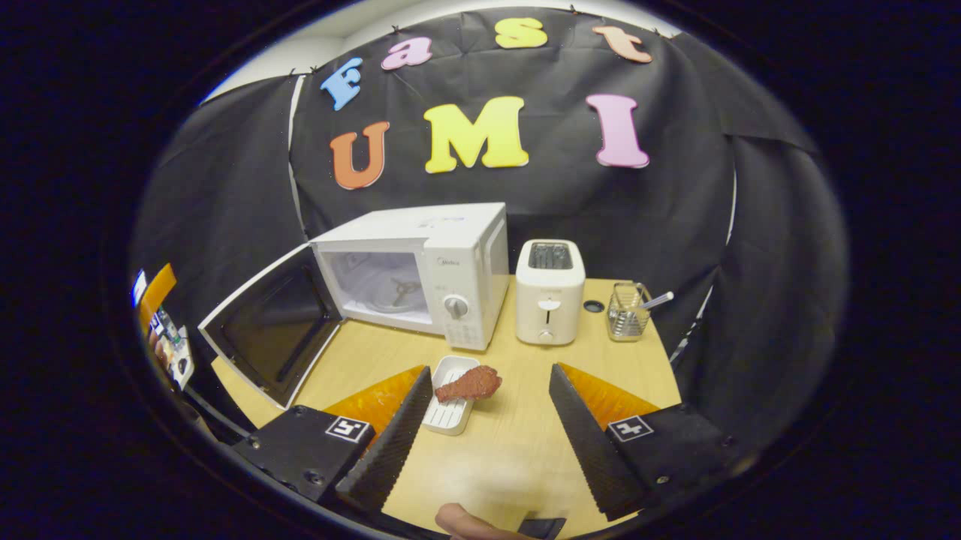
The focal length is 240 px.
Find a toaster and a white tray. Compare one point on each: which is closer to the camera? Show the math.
Toaster: at (558, 283), depth ≈ 38.3 cm
White tray: at (445, 418), depth ≈ 30.4 cm
Depths: 30.4 < 38.3
Closer to the camera: white tray
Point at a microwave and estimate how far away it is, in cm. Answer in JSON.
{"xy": [405, 268], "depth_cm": 69.1}
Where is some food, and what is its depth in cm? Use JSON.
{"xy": [478, 383], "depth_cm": 28.5}
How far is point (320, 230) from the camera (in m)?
0.88
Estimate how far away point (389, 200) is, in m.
0.80
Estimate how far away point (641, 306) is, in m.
0.40
